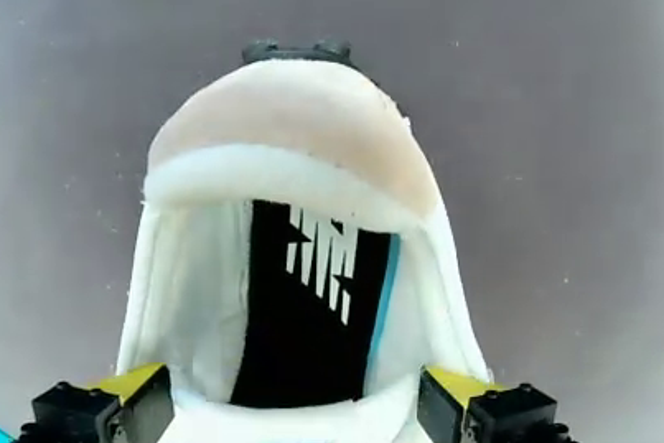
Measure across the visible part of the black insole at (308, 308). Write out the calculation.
Physical span ≈ 4.8 cm
Edge pixels: (248, 302), (376, 316)
Apparent span = √((376 - 248)² + (316 - 302)²) = 129 px
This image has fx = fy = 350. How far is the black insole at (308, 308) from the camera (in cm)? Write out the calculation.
Distance = focal length · physical span / apparent span = 350 · 4.8 / 129 = 13.0 cm
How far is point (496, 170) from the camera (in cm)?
15.0
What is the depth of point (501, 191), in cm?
15.3
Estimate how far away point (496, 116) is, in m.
0.14
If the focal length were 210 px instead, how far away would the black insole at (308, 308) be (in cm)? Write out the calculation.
Distance = focal length · physical span / apparent span = 210 · 4.8 / 129 = 7.8 cm
